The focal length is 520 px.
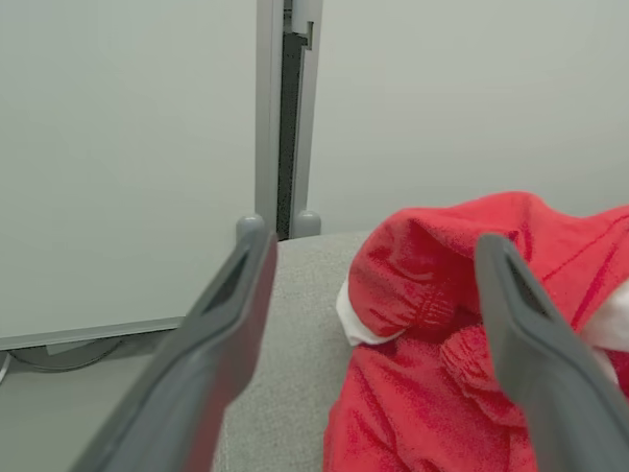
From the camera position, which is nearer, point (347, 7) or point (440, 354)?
point (440, 354)

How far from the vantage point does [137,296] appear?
751 mm

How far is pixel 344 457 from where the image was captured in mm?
214

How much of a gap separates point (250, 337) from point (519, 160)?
78.4 cm

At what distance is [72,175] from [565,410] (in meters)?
0.672

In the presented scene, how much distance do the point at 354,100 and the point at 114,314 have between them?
44.7 centimetres

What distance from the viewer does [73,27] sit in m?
0.569

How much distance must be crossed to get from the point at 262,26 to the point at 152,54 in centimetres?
12.9

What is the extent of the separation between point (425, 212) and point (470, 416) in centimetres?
8.5

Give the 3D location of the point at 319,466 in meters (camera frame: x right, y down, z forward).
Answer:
(0.003, 0.112, 0.252)

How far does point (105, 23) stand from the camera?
0.574 m

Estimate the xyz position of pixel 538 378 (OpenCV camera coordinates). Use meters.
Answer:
(0.033, 0.021, 0.072)

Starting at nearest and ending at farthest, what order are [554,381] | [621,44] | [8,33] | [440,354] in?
1. [554,381]
2. [440,354]
3. [8,33]
4. [621,44]

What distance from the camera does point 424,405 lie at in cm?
21.3

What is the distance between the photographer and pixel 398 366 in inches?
9.17

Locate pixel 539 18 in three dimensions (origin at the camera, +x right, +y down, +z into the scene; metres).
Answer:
(0.311, -0.304, 0.667)

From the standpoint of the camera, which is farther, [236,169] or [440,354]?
[236,169]

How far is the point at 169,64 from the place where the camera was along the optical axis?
1.997 feet

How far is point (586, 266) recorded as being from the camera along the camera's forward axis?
6.42 inches

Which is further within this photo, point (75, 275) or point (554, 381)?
point (75, 275)

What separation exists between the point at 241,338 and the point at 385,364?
164 mm

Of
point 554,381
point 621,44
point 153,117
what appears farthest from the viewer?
point 621,44

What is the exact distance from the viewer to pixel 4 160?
620 millimetres
